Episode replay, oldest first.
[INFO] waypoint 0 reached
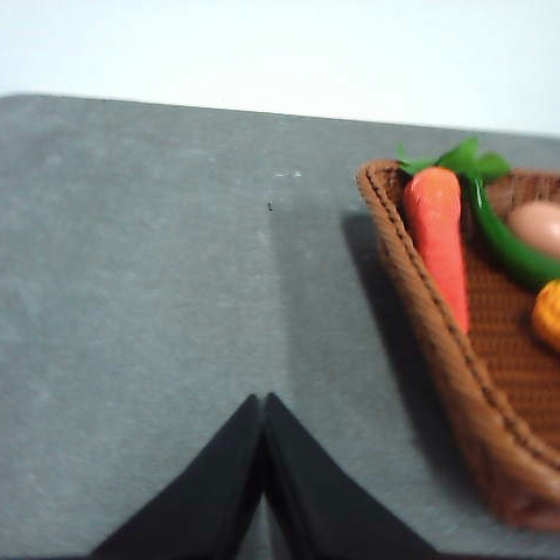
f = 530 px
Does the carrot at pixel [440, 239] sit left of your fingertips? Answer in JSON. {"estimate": false}
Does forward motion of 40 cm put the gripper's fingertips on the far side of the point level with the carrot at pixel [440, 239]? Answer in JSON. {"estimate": true}
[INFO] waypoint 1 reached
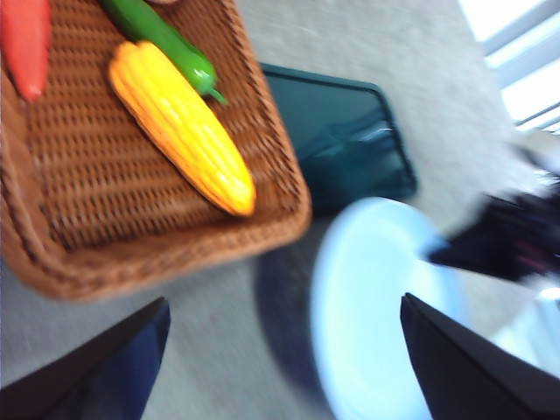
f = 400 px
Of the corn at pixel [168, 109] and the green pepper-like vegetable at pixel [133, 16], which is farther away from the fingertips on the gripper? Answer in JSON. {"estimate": "green pepper-like vegetable"}
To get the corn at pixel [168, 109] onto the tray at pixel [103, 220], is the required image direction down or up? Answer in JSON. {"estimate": "down"}
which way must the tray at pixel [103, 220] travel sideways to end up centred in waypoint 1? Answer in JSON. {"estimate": "right"}
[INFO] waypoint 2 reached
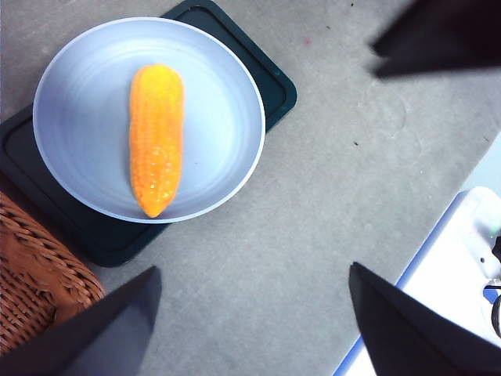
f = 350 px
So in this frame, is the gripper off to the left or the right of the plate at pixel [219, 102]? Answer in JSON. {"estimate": "right"}
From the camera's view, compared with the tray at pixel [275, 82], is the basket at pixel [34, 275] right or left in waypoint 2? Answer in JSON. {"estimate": "left"}
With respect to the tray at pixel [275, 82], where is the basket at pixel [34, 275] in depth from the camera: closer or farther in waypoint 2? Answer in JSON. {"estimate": "closer"}
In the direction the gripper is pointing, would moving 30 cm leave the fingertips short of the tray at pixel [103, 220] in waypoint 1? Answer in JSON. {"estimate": false}
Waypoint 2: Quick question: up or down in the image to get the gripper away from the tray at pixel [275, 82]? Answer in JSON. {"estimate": "down"}
